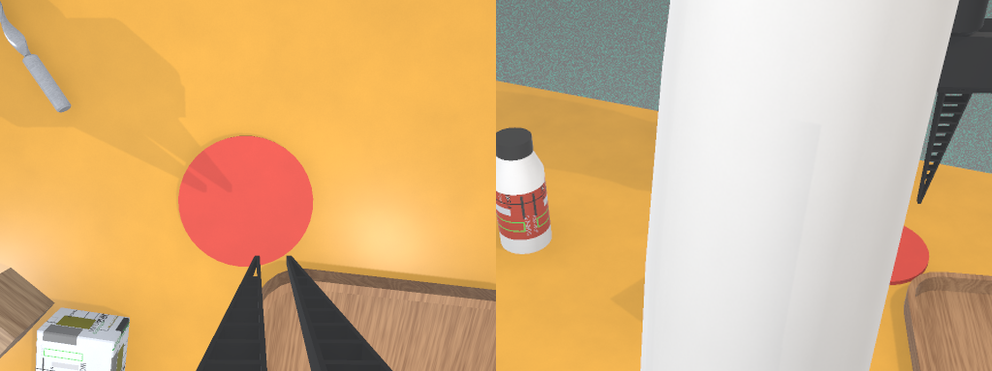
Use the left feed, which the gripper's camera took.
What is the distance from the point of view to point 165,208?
22.0cm

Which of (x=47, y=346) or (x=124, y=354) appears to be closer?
(x=47, y=346)

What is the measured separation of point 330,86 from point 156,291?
18.6 centimetres

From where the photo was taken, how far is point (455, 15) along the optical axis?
0.20 metres

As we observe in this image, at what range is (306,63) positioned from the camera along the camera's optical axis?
0.20 m

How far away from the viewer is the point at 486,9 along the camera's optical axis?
19.5 centimetres

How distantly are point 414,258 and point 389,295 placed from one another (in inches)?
1.36

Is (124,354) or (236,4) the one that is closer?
(236,4)

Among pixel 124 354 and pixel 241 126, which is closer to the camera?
pixel 241 126

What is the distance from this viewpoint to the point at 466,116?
207 millimetres

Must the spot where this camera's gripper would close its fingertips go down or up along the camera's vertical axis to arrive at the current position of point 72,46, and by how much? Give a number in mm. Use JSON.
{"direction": "up", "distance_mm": 124}

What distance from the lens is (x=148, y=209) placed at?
220mm

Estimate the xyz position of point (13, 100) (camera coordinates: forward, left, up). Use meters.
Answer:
(0.208, 0.152, 0.056)

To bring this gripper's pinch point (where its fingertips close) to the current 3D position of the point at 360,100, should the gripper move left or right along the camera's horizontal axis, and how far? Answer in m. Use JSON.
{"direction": "right", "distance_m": 0.060}

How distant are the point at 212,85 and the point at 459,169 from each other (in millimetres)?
172

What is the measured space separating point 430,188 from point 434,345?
0.12 metres

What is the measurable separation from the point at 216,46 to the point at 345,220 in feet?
0.47

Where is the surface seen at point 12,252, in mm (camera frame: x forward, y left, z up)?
(227, 167, -48)

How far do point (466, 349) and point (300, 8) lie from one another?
0.871ft

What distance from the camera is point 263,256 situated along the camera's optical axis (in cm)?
22.1

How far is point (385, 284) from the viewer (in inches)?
8.51

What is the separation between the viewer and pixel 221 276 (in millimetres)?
229

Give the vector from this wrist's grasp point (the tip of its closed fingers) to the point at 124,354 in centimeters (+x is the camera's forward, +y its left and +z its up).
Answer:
(7.6, 10.3, -8.7)

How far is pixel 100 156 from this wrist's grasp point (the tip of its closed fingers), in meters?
0.14

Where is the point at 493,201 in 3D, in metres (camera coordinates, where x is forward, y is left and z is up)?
(0.217, -0.166, -0.011)
